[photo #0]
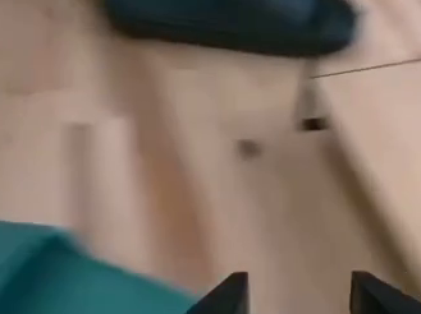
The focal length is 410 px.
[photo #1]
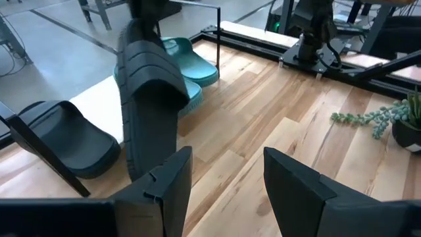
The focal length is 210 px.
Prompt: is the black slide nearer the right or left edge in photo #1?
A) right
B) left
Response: B

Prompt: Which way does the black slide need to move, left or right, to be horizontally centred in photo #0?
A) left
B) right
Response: A

